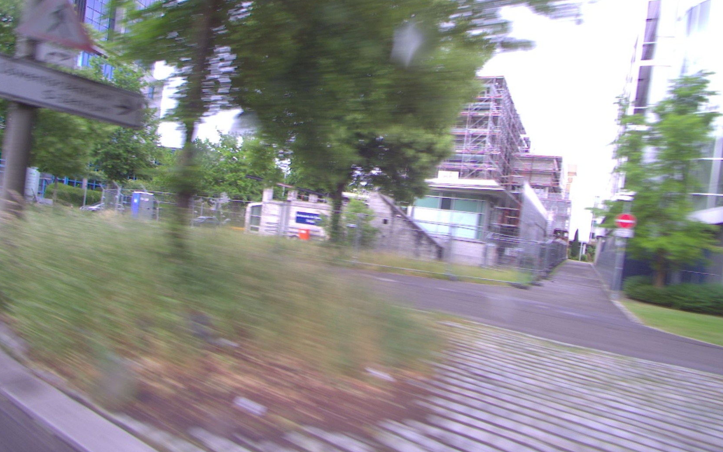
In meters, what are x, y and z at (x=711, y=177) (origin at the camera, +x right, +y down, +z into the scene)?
(16.77, -2.22, 20.65)

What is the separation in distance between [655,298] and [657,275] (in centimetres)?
139

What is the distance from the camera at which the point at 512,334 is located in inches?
284

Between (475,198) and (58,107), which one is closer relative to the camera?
(58,107)

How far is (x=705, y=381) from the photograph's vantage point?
5.54 meters

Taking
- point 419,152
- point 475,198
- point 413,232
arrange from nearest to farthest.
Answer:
point 419,152 → point 413,232 → point 475,198

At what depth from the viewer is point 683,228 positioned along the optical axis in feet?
58.3

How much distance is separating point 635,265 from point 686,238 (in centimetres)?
768

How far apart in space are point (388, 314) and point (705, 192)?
2195cm

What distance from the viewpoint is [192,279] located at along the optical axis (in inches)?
184

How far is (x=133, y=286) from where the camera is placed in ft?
15.1

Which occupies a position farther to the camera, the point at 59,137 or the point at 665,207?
the point at 665,207

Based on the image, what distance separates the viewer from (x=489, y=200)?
28502 millimetres

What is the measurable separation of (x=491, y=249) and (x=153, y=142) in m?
27.9

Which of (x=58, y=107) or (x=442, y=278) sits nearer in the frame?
(x=58, y=107)

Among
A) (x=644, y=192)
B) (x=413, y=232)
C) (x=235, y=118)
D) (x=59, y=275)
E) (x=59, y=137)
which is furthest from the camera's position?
(x=413, y=232)

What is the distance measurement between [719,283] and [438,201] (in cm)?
1598

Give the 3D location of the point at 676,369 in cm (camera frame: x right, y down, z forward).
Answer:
(445, 195, 603)

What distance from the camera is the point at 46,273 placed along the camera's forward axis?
377cm

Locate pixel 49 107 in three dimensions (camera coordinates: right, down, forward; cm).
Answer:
(-394, -144, 550)

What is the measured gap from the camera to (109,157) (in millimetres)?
33132

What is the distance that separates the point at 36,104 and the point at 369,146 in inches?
503

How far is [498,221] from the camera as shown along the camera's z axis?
29326 mm
